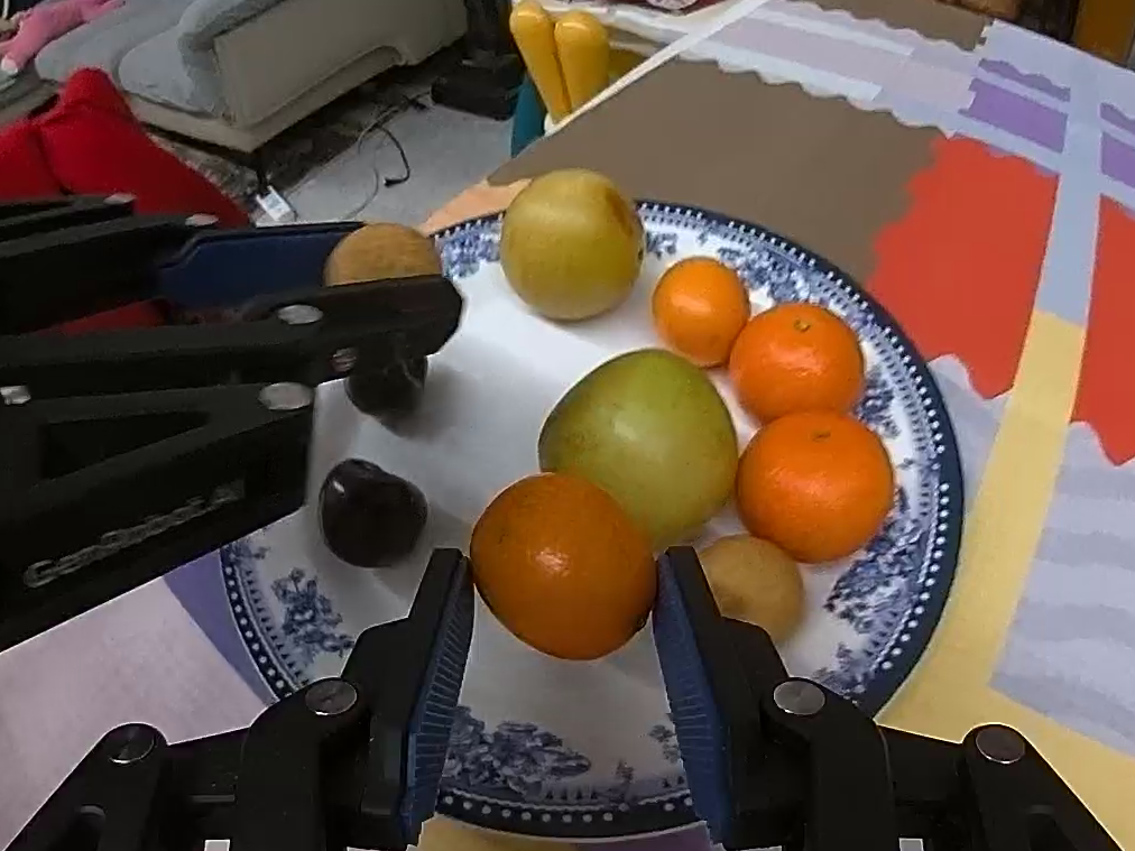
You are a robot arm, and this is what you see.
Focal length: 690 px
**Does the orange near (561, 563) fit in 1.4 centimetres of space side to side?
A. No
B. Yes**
A

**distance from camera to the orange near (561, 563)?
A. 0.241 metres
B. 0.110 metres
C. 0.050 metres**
B

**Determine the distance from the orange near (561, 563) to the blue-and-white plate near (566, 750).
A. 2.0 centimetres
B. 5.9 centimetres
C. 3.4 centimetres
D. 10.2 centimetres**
B

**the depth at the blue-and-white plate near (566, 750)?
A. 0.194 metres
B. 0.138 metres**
B

